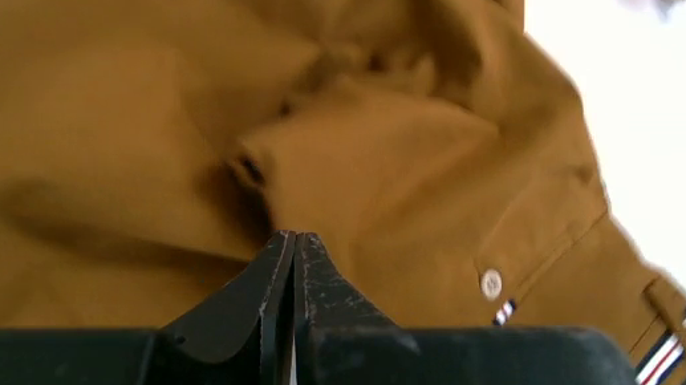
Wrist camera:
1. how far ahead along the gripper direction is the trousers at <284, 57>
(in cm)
about 11.5 cm
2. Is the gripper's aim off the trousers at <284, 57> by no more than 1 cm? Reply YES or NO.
NO
